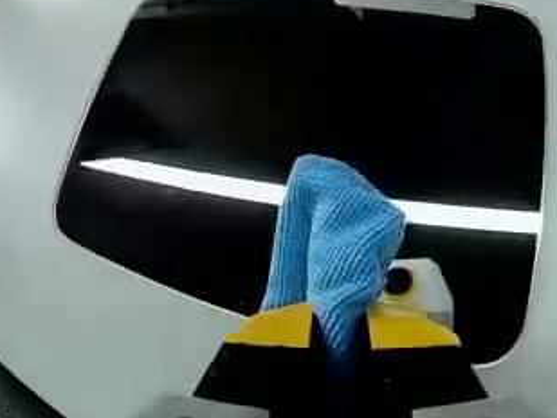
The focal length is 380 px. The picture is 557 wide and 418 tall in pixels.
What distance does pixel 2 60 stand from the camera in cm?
25.8

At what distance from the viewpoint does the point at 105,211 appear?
7.02 inches

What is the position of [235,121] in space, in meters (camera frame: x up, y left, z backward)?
(0.039, 0.020, -0.167)

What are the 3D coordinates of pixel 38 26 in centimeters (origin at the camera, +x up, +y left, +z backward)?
(14.2, 21.2, -25.1)

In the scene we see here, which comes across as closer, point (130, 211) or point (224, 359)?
point (224, 359)

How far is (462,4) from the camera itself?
14.6 centimetres

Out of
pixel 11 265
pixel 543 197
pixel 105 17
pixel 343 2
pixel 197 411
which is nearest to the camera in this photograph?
pixel 197 411

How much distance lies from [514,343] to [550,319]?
20 millimetres

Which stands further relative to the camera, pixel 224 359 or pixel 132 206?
pixel 132 206

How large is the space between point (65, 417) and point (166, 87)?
196 mm

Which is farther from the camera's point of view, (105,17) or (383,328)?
(105,17)

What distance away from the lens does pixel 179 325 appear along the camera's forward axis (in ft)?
0.527

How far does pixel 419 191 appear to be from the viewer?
0.137 m

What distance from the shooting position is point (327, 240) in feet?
0.375

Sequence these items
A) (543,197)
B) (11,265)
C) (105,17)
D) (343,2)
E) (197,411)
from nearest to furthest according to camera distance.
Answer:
(197,411) < (543,197) < (343,2) < (11,265) < (105,17)

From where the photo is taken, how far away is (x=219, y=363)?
8.0 cm

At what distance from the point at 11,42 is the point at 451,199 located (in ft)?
1.204

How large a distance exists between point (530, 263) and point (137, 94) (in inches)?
7.91

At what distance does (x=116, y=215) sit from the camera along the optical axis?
0.176 metres

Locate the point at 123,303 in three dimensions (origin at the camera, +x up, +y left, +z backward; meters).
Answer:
(-0.048, 0.075, -0.170)

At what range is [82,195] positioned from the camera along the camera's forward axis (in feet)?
0.608

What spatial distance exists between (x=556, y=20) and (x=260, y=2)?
6.21 inches

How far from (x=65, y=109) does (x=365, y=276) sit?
20.9 centimetres
